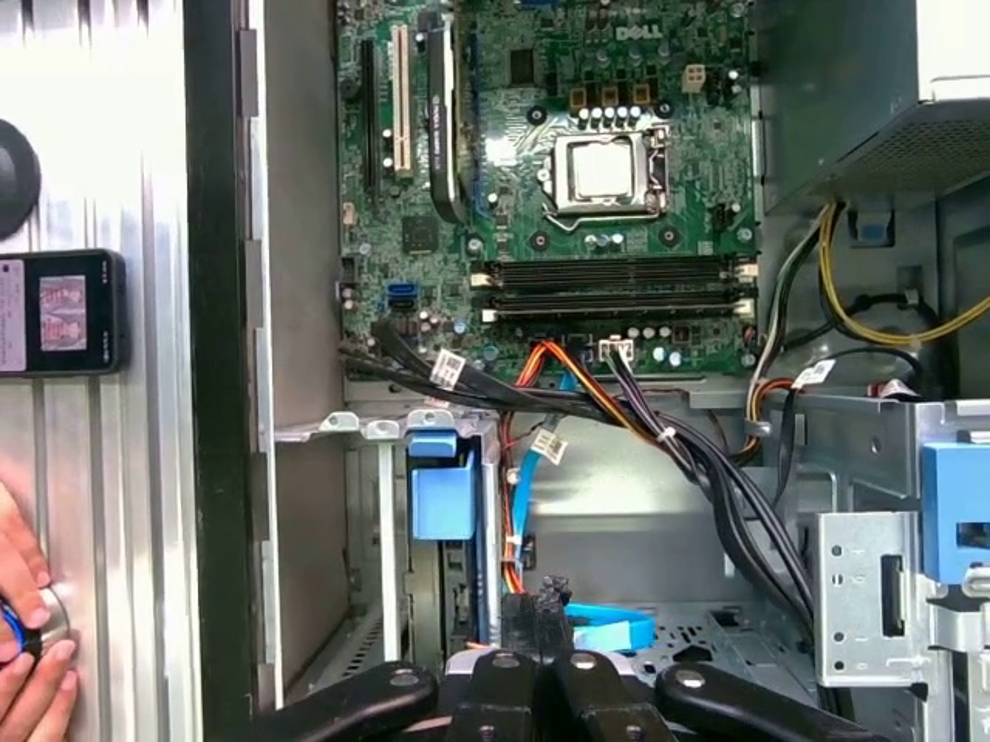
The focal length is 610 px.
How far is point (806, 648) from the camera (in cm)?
23.9
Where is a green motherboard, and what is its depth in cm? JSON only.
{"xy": [548, 155], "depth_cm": 36.0}
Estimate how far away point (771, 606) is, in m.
0.351
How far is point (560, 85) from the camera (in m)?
0.360
